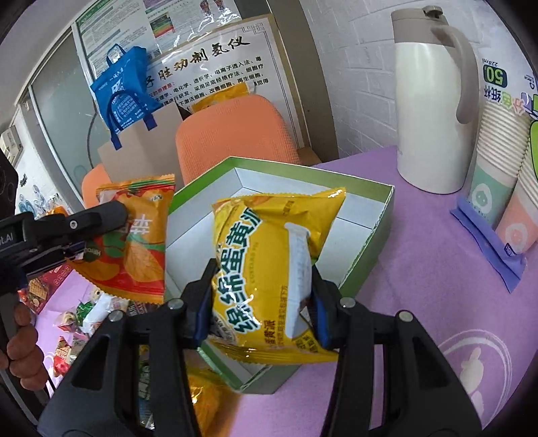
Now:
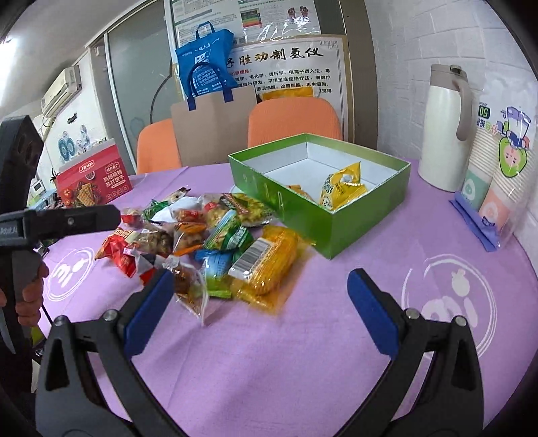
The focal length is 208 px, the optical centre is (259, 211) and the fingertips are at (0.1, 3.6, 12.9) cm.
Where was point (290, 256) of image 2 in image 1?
[209, 409]
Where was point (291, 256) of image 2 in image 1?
[211, 408]
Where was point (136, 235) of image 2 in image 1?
[72, 353]
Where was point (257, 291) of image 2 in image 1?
out of view
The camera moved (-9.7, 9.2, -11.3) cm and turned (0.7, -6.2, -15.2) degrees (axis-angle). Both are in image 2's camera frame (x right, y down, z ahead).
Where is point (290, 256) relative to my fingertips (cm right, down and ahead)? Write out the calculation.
Match in image 1: (209, 409)
Lens distortion: too large to triangulate
Depth ≈ 20.6 cm
Right of the camera = (x − centre x) × depth / focal length = (290 − 259) × 20.6 / 208 = 3.1 cm
Down from the camera = (y − centre y) × depth / focal length = (256 − 211) × 20.6 / 208 = 4.5 cm
From the fingertips = (right, down, depth) − fingertips = (3.1, 4.5, 20.6) − (0.1, 3.6, 12.9) = (3.0, 0.9, 7.7) cm
Between the fingers? no
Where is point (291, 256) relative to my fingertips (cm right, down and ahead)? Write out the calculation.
Match in image 1: (211, 408)
Lens distortion: too large to triangulate
Depth ≈ 20.7 cm
Right of the camera = (x − centre x) × depth / focal length = (291 − 259) × 20.7 / 208 = 3.2 cm
Down from the camera = (y − centre y) × depth / focal length = (256 − 211) × 20.7 / 208 = 4.5 cm
From the fingertips = (right, down, depth) − fingertips = (3.2, 4.5, 20.7) − (0.1, 3.6, 12.9) = (3.1, 0.9, 7.8) cm
Between the fingers? no
